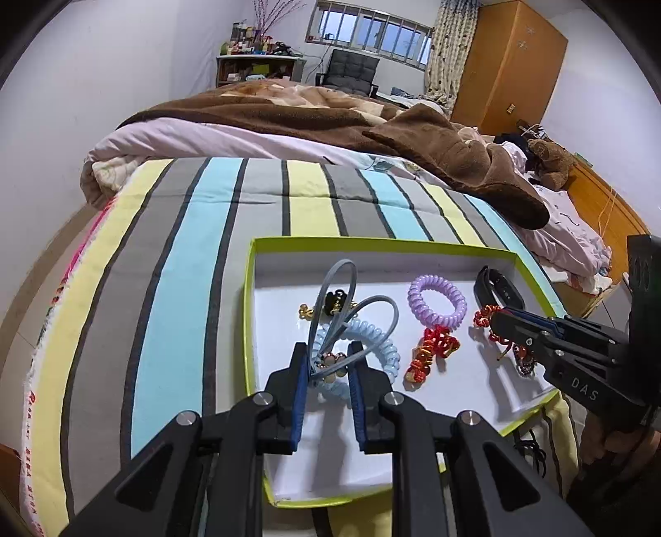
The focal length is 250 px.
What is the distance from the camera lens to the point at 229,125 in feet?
1.539

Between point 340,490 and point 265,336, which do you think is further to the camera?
point 265,336

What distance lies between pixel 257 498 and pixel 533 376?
24.5 centimetres

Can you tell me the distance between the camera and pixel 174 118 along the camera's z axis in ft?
1.295

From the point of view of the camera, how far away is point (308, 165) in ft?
0.993

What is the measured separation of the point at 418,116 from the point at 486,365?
0.733 metres

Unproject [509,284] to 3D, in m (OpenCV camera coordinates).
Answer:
(0.187, 0.000, 0.211)

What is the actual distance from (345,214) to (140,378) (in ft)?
0.741

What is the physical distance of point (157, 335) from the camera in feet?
0.434

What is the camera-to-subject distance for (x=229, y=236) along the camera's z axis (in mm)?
200

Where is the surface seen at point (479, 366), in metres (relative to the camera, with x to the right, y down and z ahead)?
(0.119, 0.063, 0.164)

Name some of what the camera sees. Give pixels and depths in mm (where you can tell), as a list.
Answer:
- grey looped band (343, 288)
- purple spiral tie (436, 301)
- red-and-gold knotted ornament (430, 355): 147 mm
- light blue spiral hair tie (378, 343)
- brown blanket (455, 156): 532 mm
- black wristband (498, 288): 222 mm

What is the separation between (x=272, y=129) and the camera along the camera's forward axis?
51.0 cm

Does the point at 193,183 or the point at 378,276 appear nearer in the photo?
the point at 378,276

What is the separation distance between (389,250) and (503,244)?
246 mm

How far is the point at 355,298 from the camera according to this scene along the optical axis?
0.182 metres

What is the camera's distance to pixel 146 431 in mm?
94

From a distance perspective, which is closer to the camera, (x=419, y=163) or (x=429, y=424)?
(x=429, y=424)
